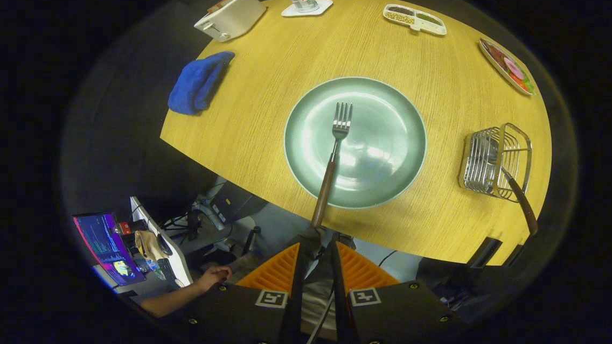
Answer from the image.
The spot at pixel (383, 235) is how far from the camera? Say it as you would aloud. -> ten inches
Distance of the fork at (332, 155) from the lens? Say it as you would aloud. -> ten inches
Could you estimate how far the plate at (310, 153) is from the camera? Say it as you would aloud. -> eleven inches
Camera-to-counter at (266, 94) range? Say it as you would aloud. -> twelve inches
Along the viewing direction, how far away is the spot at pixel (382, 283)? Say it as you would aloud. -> three inches
